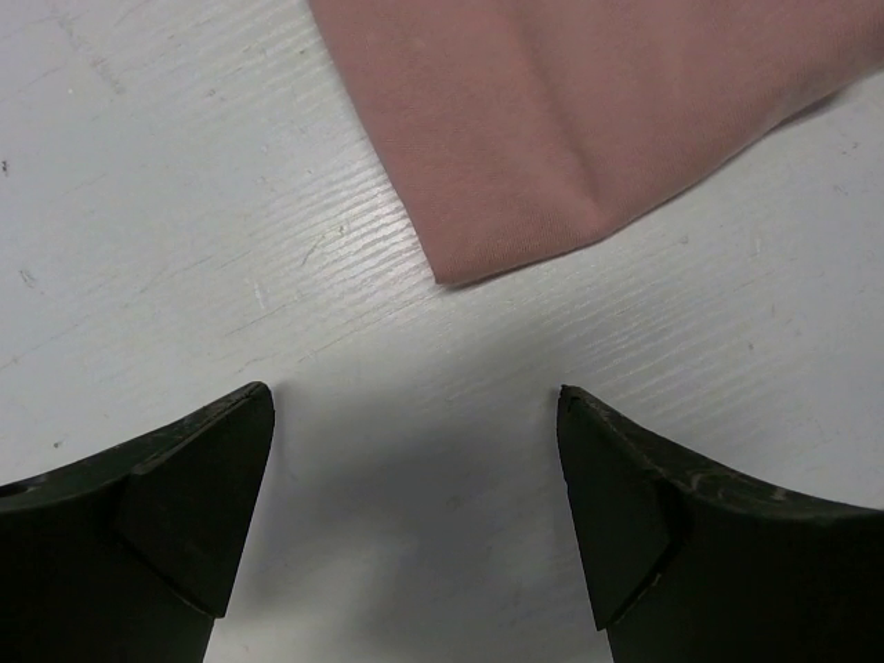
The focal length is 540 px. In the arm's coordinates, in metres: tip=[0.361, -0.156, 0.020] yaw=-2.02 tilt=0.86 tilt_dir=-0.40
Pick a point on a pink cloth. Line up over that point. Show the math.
Pink cloth: at (532, 125)
Spot straight below the gripper: (414, 394)
Offset right in the image ≈ 0.032 m
Offset up in the image ≈ 0.072 m
Image right, in the arm's axes = (cos(yaw), sin(yaw)) = (cos(-2.02), sin(-2.02)) = (-0.434, -0.901)
Image up, in the arm's axes = (-sin(yaw), cos(yaw)) = (0.901, -0.434)
Move = offset right × image right + offset up × image up = 0.032 × (-0.434, -0.901) + 0.072 × (0.901, -0.434) = (0.051, -0.060) m
New position = tip + move = (0.361, -0.156) + (0.051, -0.060) = (0.412, -0.216) m
Distance to move = √(0.051² + (-0.060)²) = 0.079 m
Lined up already (within 0.02 m)? 0.079 ≥ 0.02, so no
